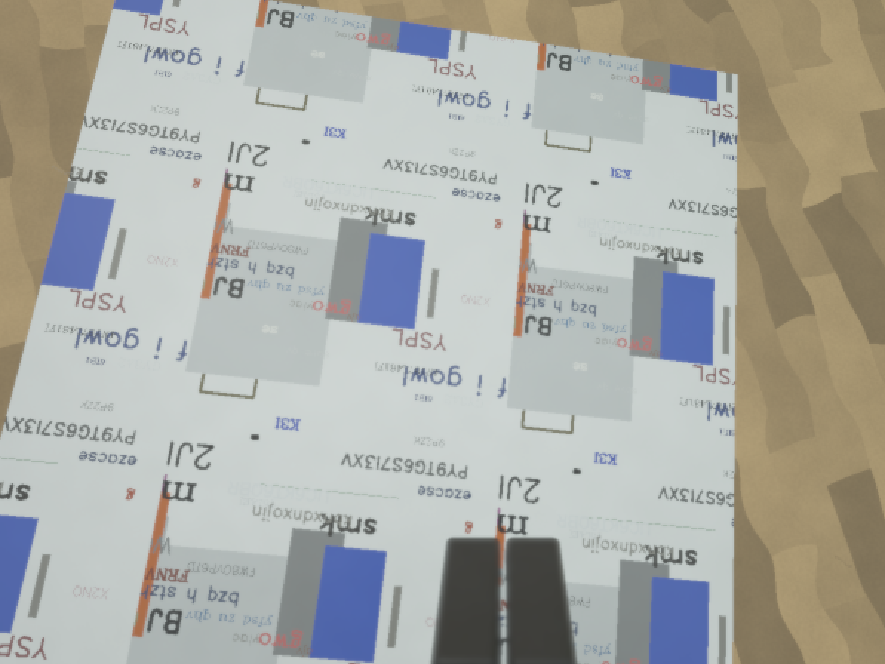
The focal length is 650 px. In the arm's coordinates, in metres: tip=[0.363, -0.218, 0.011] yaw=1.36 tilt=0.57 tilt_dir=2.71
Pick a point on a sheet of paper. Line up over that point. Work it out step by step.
Sheet of paper: pixel (371, 365)
Spot straight below the gripper: (462, 549)
Gap right in the image ≈ -0.029 m
Gap up in the image ≈ 0.052 m
Image right, in the arm's axes = (cos(yaw), sin(yaw)) = (cos(1.36), sin(1.36)) = (0.209, 0.978)
Image up, in the arm's axes = (-sin(yaw), cos(yaw)) = (-0.978, 0.209)
Move = gap right · image right + gap up · image up = -0.029 · (0.209, 0.978) + 0.052 · (-0.978, 0.209) = (-0.057, -0.017) m
Target = tip + move = (0.363, -0.218) + (-0.057, -0.017) = (0.306, -0.235) m
Distance to move = √((-0.057)² + (-0.017)²) = 0.059 m
Lined up before moving (within 0.02 m)? 0.059 ≥ 0.02, so no
